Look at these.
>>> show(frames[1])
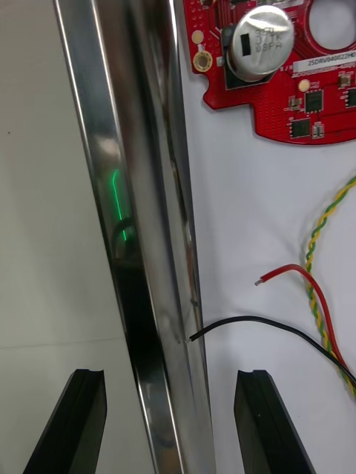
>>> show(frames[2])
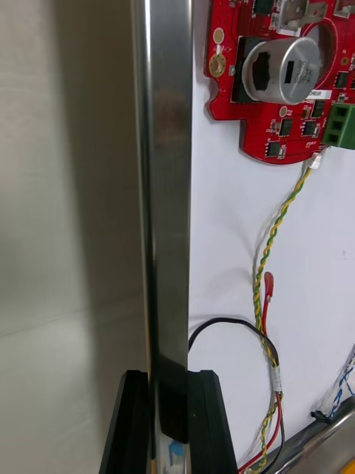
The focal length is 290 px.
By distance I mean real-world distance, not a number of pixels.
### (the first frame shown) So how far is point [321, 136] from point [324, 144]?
3mm.

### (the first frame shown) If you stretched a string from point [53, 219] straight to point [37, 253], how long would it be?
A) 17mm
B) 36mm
A) 17mm

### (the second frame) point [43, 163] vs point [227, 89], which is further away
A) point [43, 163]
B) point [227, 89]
B) point [227, 89]

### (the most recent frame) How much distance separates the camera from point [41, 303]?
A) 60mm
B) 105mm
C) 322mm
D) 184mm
B) 105mm

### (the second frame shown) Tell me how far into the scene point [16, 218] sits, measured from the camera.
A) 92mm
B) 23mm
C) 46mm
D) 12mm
A) 92mm

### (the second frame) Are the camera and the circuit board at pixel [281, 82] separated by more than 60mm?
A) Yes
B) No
A) Yes

